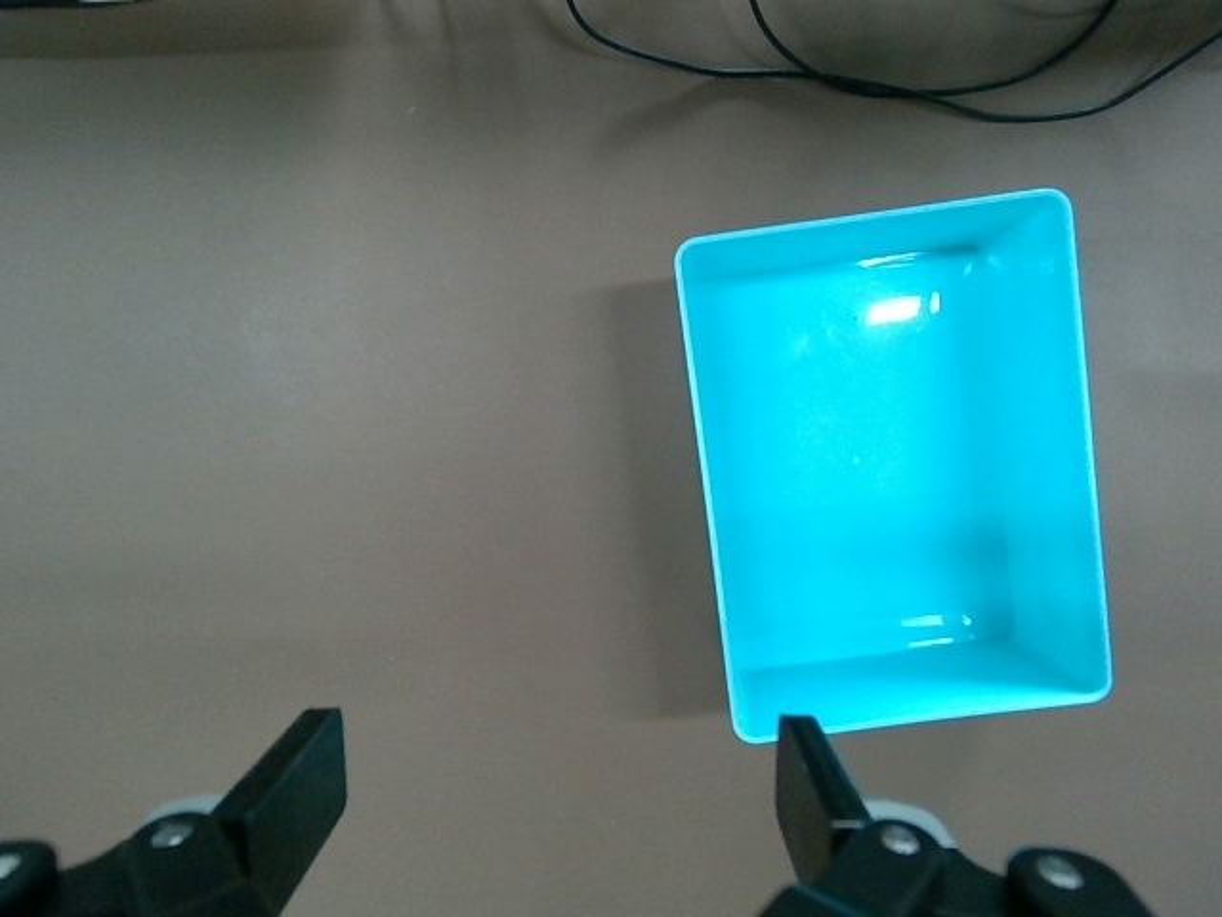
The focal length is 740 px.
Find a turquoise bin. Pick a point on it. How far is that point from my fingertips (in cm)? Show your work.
Where the fingertips would meet: pixel (567, 730), depth ~ 16.4 cm
Turquoise bin: pixel (888, 362), depth ~ 55.1 cm
Ahead = object depth - fingertip depth = 55.1 - 16.4 = 38.7 cm
Right of the fingertips ~ 21.5 cm
Down from the fingertips ~ -13.4 cm
Distance = sqrt(ahead**2 + right**2 + down**2) = sqrt(38.7**2 + 21.5**2 + (-13.4)**2) = 46.3 cm
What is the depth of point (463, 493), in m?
0.568
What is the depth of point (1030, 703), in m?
0.459
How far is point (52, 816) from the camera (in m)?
0.594
